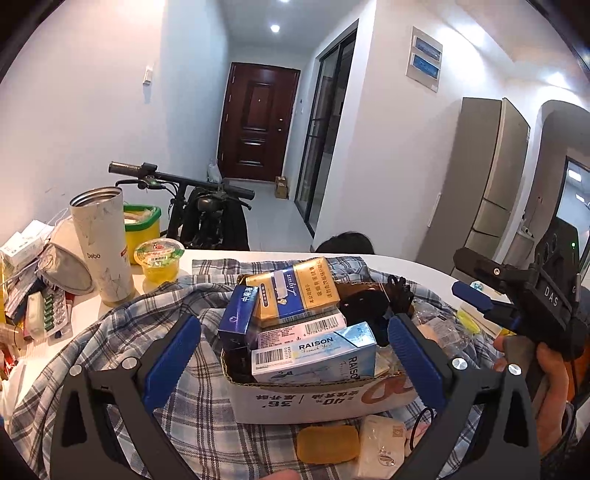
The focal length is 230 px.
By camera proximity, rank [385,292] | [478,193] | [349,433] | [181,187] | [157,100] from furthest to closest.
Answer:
[478,193], [157,100], [181,187], [385,292], [349,433]

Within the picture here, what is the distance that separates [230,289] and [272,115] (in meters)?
3.910

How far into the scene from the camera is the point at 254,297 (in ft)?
0.562

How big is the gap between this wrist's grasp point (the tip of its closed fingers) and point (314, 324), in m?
0.052

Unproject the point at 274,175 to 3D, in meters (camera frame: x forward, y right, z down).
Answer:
(3.979, -0.374, -1.341)

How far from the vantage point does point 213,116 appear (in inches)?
104.37

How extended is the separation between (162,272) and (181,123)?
1753 mm

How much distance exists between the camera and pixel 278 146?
3.732 m

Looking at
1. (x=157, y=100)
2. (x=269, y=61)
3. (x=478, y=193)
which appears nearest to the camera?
(x=157, y=100)

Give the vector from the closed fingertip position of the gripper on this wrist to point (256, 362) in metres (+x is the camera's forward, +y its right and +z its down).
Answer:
(0.014, -0.027, 0.045)

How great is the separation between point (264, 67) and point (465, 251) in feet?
13.871

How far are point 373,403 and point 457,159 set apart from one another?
1.944 m

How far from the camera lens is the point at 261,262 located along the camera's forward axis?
1.472 ft

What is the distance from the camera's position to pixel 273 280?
0.744 ft

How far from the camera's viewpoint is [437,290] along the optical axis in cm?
46.8

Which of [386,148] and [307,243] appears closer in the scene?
[386,148]

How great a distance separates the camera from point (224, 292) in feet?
1.051

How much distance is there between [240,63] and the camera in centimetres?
281.3

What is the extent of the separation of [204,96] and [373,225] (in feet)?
7.252

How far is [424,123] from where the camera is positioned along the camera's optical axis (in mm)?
1307

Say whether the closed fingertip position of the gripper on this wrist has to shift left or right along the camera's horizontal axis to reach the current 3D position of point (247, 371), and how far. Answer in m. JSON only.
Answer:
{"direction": "left", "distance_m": 0.035}

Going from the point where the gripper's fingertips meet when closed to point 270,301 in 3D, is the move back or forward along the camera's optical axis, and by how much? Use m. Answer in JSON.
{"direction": "forward", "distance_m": 0.085}

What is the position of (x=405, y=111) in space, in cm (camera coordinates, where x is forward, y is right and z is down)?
(125.4, 79.2, -98.1)

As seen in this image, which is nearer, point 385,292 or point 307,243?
point 385,292

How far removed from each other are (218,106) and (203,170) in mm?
1137

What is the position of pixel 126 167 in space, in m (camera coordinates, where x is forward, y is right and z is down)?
(0.480, -0.477, -0.233)

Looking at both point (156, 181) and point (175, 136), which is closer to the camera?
point (156, 181)
